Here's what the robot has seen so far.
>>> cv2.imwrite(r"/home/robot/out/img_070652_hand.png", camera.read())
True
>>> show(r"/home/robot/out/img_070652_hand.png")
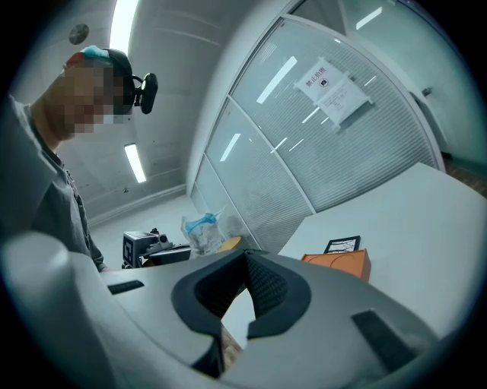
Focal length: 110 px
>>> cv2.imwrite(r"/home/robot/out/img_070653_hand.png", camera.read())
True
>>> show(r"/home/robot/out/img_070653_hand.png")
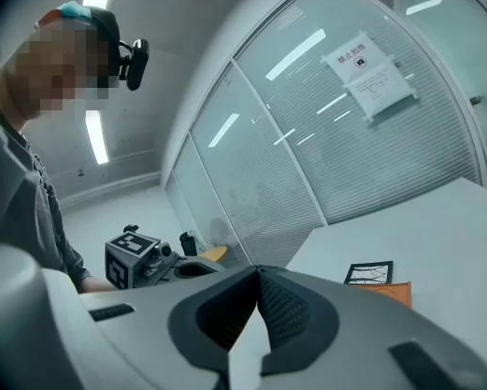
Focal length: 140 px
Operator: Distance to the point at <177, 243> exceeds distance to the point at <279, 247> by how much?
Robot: Approx. 1.89 m.
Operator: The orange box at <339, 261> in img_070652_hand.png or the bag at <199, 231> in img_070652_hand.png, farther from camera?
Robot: The orange box.
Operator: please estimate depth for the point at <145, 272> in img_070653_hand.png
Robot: Approx. 0.16 m.
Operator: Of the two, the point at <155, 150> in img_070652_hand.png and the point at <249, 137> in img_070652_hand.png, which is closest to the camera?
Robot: The point at <249, 137> in img_070652_hand.png.
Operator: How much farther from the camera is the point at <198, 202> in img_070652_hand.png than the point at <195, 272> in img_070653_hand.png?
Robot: 2.89 m.
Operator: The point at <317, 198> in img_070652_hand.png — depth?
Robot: Approx. 0.89 m.
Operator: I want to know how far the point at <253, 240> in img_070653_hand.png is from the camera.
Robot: Approx. 1.51 m.
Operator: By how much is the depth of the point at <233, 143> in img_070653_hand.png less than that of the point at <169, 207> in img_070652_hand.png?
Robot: 2.00 m.
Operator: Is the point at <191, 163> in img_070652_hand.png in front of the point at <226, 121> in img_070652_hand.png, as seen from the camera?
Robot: No.
